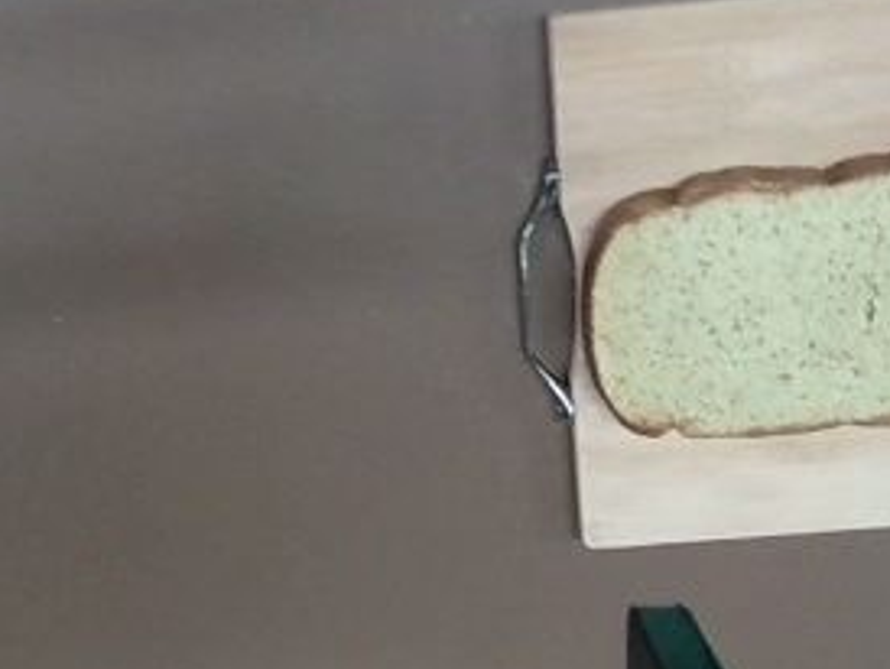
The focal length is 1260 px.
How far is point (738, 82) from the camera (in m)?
0.497
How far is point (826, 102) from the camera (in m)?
0.498
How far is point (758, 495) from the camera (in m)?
0.545
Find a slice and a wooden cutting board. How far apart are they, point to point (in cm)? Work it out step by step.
Slice: at (764, 297), depth: about 50.8 cm
Wooden cutting board: at (823, 76), depth: about 49.5 cm
Difference across the image: about 9.1 cm
Depth difference = 50.8 - 49.5 = 1.3 cm
Distance = sqrt(difference across the image^2 + depth difference^2) = sqrt(9.1^2 + 1.3^2) = 9.2 cm
